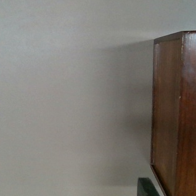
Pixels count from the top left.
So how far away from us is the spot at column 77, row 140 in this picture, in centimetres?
66.1
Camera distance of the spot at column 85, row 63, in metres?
0.626
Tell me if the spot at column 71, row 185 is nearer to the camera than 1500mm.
Yes
